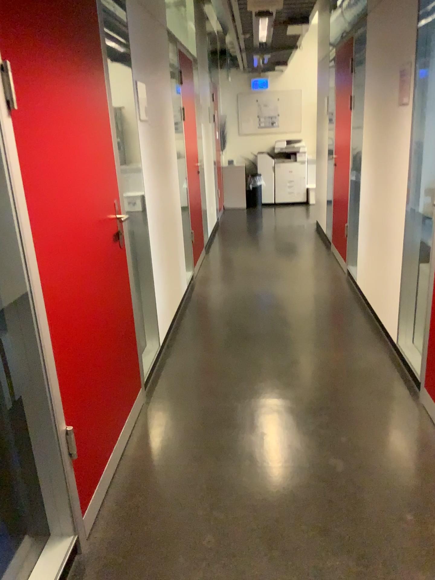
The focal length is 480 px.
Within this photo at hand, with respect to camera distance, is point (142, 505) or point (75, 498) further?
point (142, 505)

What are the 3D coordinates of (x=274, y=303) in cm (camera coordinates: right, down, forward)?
(48, 17, 399)

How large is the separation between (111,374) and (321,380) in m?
1.26

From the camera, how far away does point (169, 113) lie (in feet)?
12.5

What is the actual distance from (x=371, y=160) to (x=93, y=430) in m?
2.75

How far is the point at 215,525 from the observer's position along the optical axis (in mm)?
1820

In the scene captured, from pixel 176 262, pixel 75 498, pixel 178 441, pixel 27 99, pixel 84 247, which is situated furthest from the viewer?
pixel 176 262

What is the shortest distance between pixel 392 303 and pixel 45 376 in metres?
2.19

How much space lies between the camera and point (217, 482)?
6.70 feet

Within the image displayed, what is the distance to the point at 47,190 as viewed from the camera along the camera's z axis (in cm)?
154

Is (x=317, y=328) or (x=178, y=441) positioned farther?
(x=317, y=328)

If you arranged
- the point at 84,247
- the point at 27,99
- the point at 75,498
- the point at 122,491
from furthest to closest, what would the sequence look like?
1. the point at 122,491
2. the point at 84,247
3. the point at 75,498
4. the point at 27,99

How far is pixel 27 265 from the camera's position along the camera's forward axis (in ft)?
4.53

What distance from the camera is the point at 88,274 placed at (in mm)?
1911

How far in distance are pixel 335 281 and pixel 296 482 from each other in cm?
264

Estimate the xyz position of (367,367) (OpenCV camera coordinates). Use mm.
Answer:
(904, 501, 2895)

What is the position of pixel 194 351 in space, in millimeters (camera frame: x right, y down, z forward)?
(-147, 458, 3270)

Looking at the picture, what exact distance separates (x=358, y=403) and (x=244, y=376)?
683 mm

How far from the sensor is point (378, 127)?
10.9 feet

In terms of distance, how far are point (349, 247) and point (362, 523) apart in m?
2.93

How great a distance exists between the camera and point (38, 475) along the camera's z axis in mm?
1614

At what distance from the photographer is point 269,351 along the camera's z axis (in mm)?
3189
